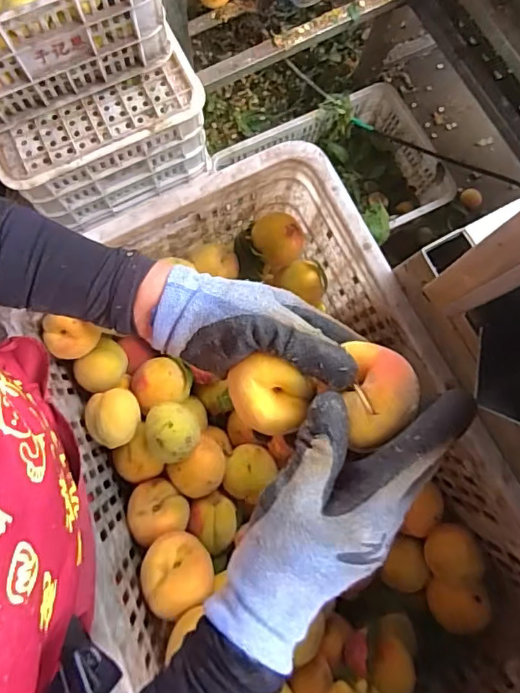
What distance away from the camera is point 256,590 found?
32.3 cm

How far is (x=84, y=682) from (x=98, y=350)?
1.093 ft

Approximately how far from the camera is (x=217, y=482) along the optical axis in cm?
62.5

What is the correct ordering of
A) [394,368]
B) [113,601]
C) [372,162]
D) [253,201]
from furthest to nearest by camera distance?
[372,162], [253,201], [113,601], [394,368]

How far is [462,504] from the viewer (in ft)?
1.954

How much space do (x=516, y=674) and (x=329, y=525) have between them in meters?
0.370

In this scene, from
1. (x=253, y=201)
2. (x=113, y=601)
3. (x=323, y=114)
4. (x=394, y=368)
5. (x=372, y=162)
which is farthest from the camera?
(x=372, y=162)

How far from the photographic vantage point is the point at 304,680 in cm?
56.6

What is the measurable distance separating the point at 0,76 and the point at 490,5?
40.96 inches

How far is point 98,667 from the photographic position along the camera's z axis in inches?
13.24

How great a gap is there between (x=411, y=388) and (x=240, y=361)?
108 mm

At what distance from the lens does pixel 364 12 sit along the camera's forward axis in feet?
3.624

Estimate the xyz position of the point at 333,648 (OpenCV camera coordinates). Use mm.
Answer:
(68, 287, 615)

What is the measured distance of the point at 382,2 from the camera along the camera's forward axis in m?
1.105

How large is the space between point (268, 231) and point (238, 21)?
4.393 feet

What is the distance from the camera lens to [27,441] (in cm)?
31.3

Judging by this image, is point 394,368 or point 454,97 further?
point 454,97

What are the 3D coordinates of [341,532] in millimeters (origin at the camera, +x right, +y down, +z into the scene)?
(41, 92, 316)

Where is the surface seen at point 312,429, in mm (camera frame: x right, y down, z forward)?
(28, 42, 330)

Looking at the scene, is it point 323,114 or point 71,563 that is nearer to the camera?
point 71,563

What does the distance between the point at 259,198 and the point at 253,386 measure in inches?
11.50

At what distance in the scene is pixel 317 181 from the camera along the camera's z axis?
494mm

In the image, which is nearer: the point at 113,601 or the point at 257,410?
the point at 257,410
